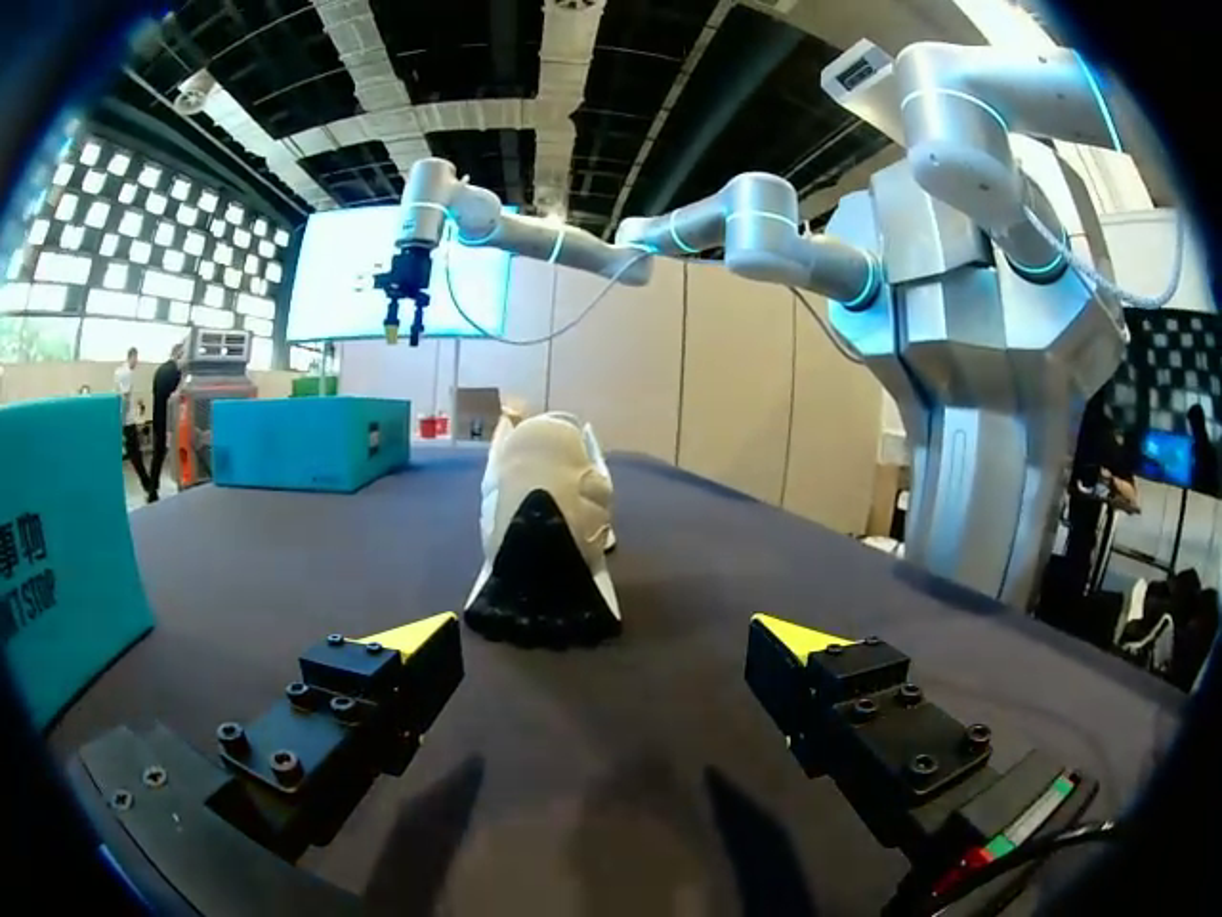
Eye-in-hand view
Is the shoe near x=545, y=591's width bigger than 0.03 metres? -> Yes.
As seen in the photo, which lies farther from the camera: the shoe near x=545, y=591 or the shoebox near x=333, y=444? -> The shoebox.
